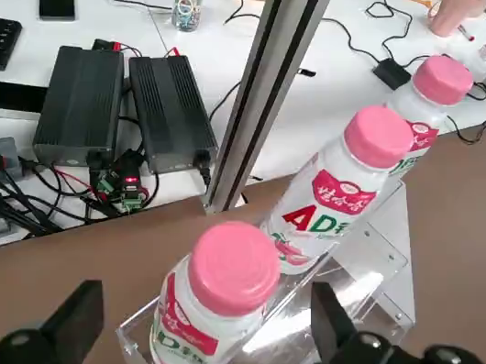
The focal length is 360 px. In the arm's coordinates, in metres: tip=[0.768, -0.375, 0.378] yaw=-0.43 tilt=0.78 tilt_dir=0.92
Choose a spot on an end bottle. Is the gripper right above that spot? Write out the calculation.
End bottle: at (218, 303)
Spot straight below the gripper: (209, 287)
Gap right in the picture ≈ 0.004 m
Gap up in the picture ≈ -0.008 m
Picture right, in the arm's axes = (cos(yaw), sin(yaw)) = (cos(-0.43), sin(-0.43)) = (0.909, -0.417)
Picture up, in the arm's axes = (-sin(yaw), cos(yaw)) = (0.417, 0.909)
Move = gap right × picture right + gap up × picture up = 0.004 × (0.909, -0.417) + (-0.008) × (0.417, 0.909) = (0.000, -0.009) m
New position = tip + move = (0.768, -0.375) + (0.000, -0.009) = (0.768, -0.384) m
Distance to move = √(0.000² + (-0.009)²) = 0.009 m
Lined up (within 0.02 m)? 0.009 < 0.02, so yes
